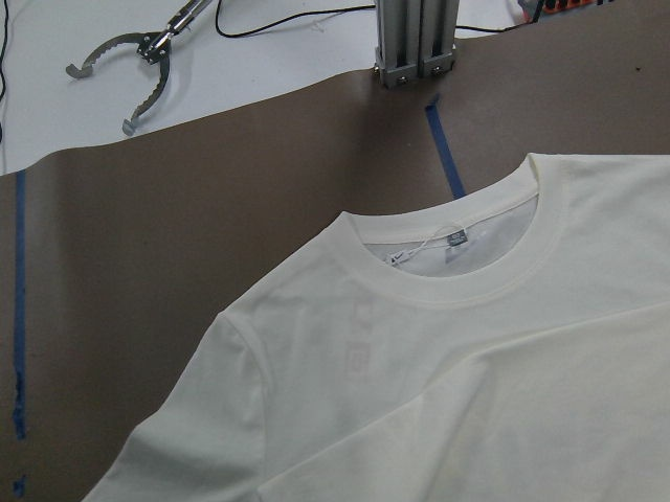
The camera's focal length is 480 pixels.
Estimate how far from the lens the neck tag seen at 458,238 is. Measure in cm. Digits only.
39.6
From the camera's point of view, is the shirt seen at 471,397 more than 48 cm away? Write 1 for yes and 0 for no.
0
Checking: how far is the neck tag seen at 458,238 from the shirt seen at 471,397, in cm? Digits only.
12.5
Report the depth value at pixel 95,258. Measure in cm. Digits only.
43.6
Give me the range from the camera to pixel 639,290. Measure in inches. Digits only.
14.4
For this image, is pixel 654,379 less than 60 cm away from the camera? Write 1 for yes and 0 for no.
1
